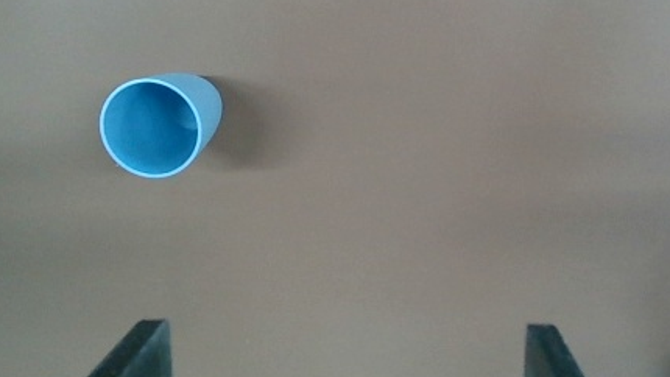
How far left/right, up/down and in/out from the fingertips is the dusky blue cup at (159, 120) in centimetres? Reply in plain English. Relative to the gripper's fingertips, the dusky blue cup at (159, 120) is positioned 19.4 centimeters left, 1.5 centimeters up and 37.8 centimeters forward.
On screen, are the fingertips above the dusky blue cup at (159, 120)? No.
